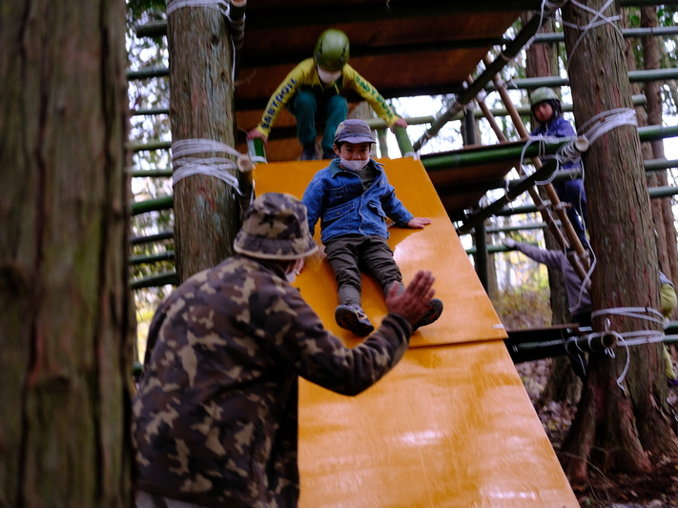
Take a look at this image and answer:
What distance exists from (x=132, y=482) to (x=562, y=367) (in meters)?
6.25

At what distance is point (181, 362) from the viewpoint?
69.2 inches

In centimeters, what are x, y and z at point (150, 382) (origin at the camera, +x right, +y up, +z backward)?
(-54, -37, -180)

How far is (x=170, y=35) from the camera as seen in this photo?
4.00m

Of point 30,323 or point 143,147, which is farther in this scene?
point 143,147

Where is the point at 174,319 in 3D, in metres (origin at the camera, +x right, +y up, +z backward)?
(-0.48, -0.19, -1.82)

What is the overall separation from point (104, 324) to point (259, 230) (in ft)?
2.79

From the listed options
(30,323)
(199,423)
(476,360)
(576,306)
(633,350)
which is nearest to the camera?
(30,323)

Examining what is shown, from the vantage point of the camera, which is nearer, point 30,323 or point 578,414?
point 30,323

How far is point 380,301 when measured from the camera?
3.69m

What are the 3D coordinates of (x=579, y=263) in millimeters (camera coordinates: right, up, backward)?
(1967, -78, -5082)

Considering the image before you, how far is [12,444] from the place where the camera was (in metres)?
1.02

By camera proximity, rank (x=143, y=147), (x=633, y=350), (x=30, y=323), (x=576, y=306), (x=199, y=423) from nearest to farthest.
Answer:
(x=30, y=323) → (x=199, y=423) → (x=633, y=350) → (x=576, y=306) → (x=143, y=147)

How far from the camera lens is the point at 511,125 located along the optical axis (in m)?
14.2

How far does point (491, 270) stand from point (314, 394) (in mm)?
12600

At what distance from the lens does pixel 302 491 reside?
2.53 m

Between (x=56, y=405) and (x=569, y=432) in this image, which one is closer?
(x=56, y=405)

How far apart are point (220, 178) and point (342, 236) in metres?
0.83

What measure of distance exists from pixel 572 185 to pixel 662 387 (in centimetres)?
229

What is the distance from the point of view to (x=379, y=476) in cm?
260

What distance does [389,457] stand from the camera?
2683 millimetres

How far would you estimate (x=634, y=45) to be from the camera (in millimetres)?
10840

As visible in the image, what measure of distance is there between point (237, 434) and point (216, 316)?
1.10ft
